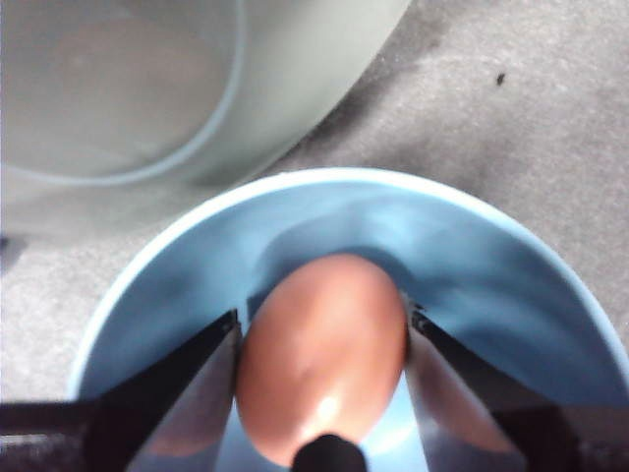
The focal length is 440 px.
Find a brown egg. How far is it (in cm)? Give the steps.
Pixel: (321, 358)
Edge pixels: (249, 329), (392, 393)
Size in pixels = √((392 − 249)² + (393 − 329)²) = 157 px
True size ≈ 4.0 cm
Depth = focal length × true size ÷ size in pixels = 440 × 4.0 ÷ 157 = 11.2 cm
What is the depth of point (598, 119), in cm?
14.3
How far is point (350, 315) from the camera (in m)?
0.110
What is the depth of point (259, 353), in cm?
11.1
